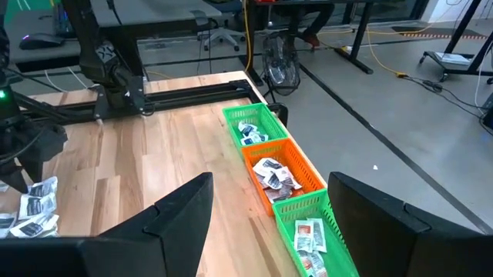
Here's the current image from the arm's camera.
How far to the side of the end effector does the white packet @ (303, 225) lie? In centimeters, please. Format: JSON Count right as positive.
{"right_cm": 8.1}

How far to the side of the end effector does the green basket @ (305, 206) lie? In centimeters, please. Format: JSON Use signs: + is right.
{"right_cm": 8.4}

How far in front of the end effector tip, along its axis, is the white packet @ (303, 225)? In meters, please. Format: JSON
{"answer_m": 0.258}

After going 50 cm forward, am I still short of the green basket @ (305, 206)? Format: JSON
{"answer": false}

